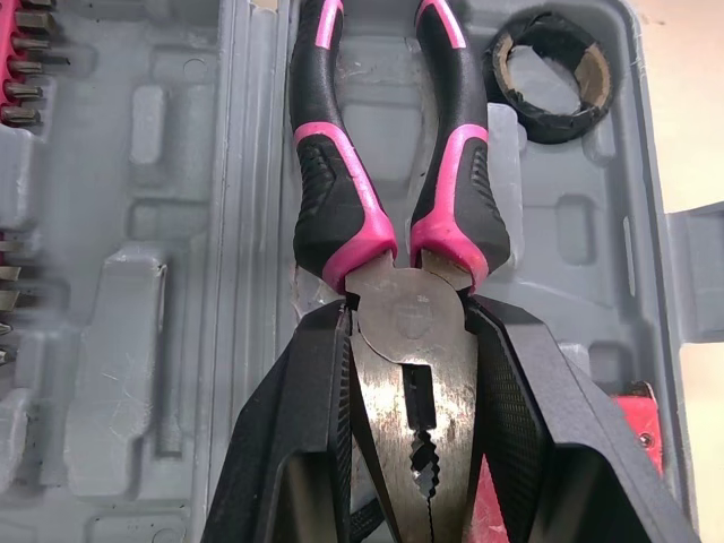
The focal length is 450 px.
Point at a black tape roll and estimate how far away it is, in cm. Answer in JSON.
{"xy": [559, 40], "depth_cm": 15.3}
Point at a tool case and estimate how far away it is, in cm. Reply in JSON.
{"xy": [152, 191], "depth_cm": 13.6}
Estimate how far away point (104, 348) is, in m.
0.121
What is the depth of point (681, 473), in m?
0.125
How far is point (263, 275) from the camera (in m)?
0.130
